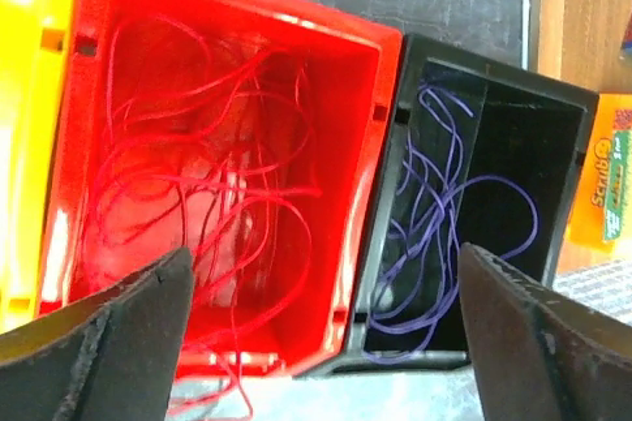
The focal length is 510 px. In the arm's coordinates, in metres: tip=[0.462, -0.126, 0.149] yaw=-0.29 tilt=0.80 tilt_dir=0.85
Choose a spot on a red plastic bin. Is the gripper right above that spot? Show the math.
Red plastic bin: at (133, 50)
Where the gripper would land: (226, 196)
Gap right in the image ≈ -0.042 m
Gap up in the image ≈ 0.072 m
Image right, in the arm's axes = (cos(yaw), sin(yaw)) = (cos(-0.29), sin(-0.29)) = (0.958, -0.286)
Image up, in the arm's axes = (-sin(yaw), cos(yaw)) = (0.286, 0.958)
Move = gap right × image right + gap up × image up = -0.042 × (0.958, -0.286) + 0.072 × (0.286, 0.958) = (-0.020, 0.081) m
New position = tip + move = (0.462, -0.126) + (-0.020, 0.081) = (0.442, -0.045) m
Length of the move = √((-0.020)² + 0.081²) = 0.083 m
Lined up (within 0.02 m)? 0.083 ≥ 0.02, so no
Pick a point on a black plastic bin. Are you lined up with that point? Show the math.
Black plastic bin: at (524, 127)
Where the gripper would land: (226, 196)
Gap right in the image ≈ 0.162 m
Gap up in the image ≈ 0.035 m
Image right, in the arm's axes = (cos(yaw), sin(yaw)) = (cos(-0.29), sin(-0.29)) = (0.958, -0.286)
Image up, in the arm's axes = (-sin(yaw), cos(yaw)) = (0.286, 0.958)
Move = gap right × image right + gap up × image up = 0.162 × (0.958, -0.286) + 0.035 × (0.286, 0.958) = (0.165, -0.013) m
New position = tip + move = (0.462, -0.126) + (0.165, -0.013) = (0.627, -0.139) m
Length of the move = √(0.165² + (-0.013)²) = 0.166 m
Lined up (within 0.02 m)? 0.166 ≥ 0.02, so no
